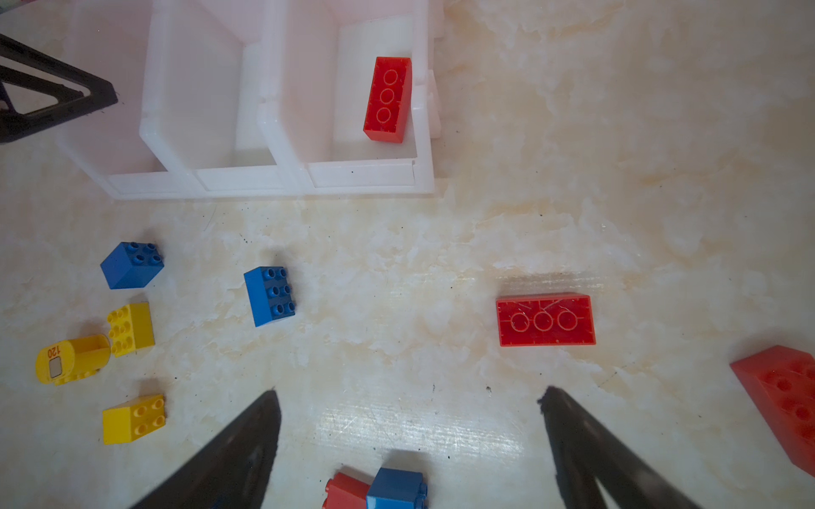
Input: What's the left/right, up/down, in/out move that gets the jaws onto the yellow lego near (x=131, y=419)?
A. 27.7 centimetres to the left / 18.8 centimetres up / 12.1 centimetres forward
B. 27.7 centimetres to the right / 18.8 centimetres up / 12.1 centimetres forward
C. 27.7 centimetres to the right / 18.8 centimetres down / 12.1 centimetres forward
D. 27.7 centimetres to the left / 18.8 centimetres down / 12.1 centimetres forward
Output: D
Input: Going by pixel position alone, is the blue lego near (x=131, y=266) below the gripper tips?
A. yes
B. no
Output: B
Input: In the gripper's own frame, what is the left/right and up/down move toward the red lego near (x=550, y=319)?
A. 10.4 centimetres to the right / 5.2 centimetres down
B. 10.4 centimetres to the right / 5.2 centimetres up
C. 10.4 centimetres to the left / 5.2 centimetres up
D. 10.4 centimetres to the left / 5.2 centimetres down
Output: A
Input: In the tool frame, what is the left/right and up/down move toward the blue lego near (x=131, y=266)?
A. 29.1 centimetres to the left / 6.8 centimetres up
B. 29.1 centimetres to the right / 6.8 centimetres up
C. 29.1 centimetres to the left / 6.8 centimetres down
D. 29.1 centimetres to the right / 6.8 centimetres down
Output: C
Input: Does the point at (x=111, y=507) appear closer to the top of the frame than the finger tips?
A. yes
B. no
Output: B
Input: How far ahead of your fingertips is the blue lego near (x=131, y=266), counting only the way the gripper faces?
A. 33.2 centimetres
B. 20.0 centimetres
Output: B
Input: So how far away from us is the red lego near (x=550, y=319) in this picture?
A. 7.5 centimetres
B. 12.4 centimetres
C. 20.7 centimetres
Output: C
